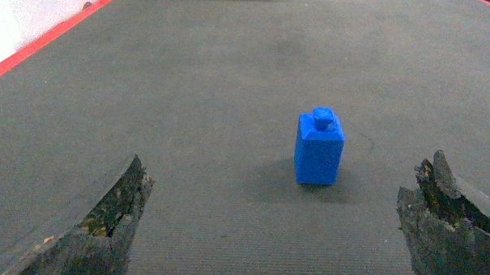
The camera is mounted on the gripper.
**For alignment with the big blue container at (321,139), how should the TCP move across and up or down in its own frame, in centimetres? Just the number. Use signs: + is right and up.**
[6.3, -14.7]

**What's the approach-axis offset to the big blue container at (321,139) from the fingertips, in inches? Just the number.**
8.0

